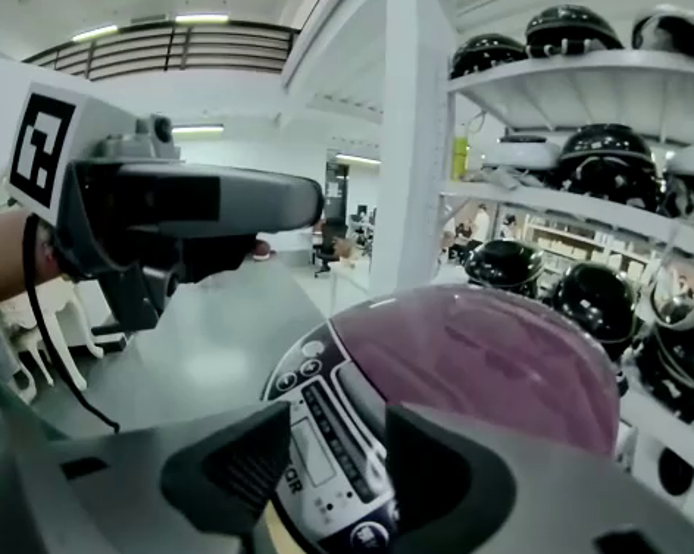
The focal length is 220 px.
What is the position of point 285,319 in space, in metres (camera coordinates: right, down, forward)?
(-0.643, 0.447, 2.257)

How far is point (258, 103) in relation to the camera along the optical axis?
8.562 ft

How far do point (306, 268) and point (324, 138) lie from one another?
264.7cm

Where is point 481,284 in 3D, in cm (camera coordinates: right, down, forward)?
(55.0, 2.5, 83.4)

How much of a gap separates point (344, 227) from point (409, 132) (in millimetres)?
3518

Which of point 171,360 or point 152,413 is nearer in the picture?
point 152,413

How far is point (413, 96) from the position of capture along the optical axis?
2.404 ft

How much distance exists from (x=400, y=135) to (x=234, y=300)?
8.381ft

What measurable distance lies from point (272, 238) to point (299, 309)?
2385mm

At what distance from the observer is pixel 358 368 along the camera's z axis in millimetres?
147

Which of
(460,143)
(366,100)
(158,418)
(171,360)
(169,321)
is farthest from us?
(366,100)

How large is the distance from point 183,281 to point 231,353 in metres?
1.898

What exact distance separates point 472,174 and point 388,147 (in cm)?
37.7

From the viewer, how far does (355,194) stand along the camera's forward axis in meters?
5.810

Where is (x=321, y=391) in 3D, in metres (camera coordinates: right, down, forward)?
(-0.016, 0.074, 0.133)

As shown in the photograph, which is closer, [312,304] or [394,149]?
[394,149]

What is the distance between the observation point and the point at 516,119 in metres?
0.823

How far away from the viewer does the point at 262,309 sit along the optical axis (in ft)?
7.997

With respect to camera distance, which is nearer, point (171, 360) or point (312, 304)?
point (171, 360)

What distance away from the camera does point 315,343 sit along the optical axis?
181 mm

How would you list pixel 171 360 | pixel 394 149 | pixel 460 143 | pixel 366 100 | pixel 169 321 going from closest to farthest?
pixel 460 143, pixel 394 149, pixel 171 360, pixel 169 321, pixel 366 100

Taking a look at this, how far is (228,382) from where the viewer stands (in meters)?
1.420

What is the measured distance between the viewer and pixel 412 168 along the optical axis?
2.702 feet
